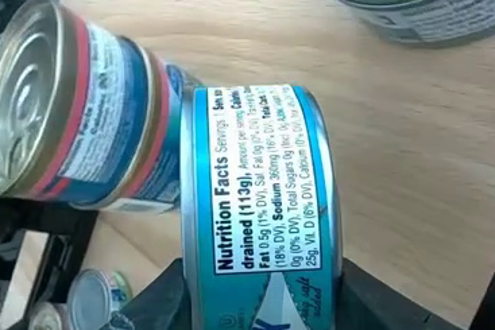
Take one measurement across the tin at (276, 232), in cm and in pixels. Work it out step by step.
Real size ~ 3.3 cm
Opposite edges: (182, 236), (340, 230)
Size in the image = sqrt((340 - 182)**2 + (236 - 230)**2) = 158 px
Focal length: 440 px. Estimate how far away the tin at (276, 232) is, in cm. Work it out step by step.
Distance from the camera = focal length * real size / size in the image = 440 * 3.3 / 158 = 9.2 cm
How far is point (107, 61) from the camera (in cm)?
17.1
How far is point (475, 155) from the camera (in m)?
0.134
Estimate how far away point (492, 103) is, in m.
0.133
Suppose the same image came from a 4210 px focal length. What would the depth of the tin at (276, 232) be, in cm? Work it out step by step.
Distance from the camera = focal length * real size / size in the image = 4210 * 3.3 / 158 = 87.9 cm
